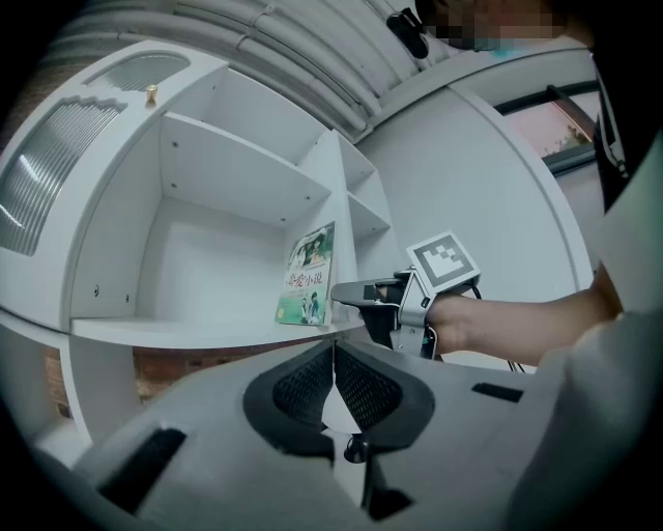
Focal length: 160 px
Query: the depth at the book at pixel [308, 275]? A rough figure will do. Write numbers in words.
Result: thirty-two centimetres
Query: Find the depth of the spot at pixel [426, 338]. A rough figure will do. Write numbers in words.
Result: sixteen centimetres
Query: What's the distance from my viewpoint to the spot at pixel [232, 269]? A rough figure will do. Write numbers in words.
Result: thirty-eight centimetres
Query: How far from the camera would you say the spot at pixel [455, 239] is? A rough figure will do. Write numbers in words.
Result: sixteen centimetres
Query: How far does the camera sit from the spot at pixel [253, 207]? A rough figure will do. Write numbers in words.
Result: thirty-nine centimetres
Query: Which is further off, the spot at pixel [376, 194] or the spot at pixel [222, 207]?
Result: the spot at pixel [376, 194]
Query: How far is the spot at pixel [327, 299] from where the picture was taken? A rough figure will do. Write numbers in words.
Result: twenty-six centimetres
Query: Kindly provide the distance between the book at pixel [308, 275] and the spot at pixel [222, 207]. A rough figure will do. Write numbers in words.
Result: thirty-two centimetres
